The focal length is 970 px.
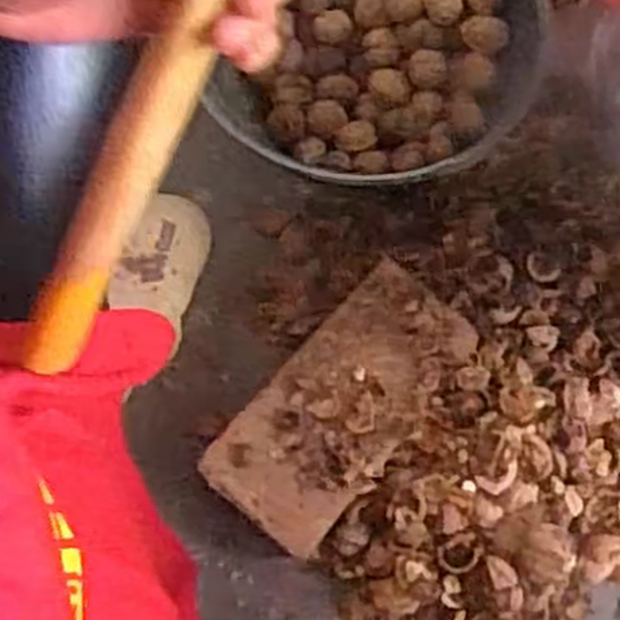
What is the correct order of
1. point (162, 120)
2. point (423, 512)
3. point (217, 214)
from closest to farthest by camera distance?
point (162, 120) → point (423, 512) → point (217, 214)

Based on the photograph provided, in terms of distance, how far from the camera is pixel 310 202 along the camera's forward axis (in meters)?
0.93

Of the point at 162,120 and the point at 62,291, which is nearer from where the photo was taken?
the point at 162,120

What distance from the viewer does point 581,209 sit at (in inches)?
34.57

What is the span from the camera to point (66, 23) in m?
0.38

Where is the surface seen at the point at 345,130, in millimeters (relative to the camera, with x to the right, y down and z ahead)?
(33, -167, 892)

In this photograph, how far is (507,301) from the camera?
864 mm

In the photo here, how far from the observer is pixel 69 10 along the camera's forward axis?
37.5 cm

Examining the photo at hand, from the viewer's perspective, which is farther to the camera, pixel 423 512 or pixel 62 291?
pixel 423 512

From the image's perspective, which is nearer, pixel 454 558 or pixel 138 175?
pixel 138 175

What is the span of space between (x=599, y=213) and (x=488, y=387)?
0.20m

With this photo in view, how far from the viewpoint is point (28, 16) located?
37.4cm

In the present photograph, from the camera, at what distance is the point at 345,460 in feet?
2.65

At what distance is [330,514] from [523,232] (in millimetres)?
301

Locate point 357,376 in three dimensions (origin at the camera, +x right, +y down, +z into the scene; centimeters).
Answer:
(4.1, 5.6, 83.2)

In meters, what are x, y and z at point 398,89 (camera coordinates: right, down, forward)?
(0.082, -0.207, 0.897)

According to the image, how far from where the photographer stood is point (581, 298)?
874 millimetres

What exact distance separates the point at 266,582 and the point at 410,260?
30.5 centimetres

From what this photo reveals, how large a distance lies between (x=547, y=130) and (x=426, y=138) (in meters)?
0.14

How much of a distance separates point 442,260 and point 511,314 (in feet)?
0.26

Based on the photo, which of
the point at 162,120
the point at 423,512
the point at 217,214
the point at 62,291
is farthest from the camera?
the point at 217,214

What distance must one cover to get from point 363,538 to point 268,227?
30.0cm

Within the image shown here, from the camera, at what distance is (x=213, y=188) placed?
94.3 cm
